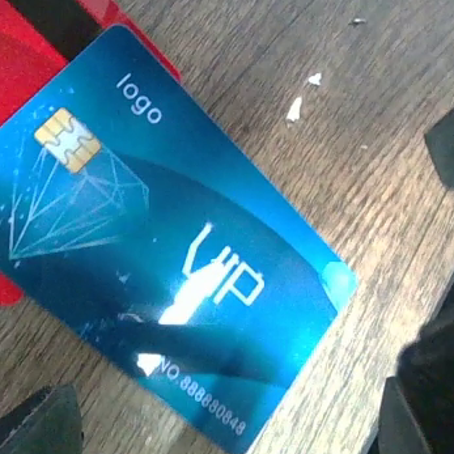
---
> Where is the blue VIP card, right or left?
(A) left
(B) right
(A) left
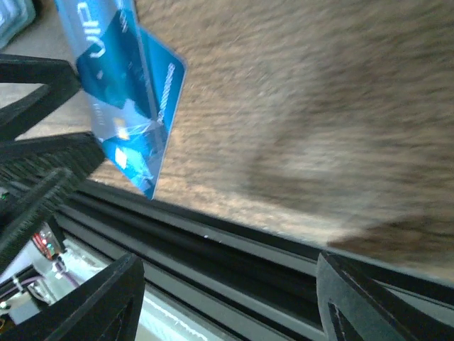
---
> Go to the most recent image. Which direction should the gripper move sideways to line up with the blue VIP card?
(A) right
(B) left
(B) left
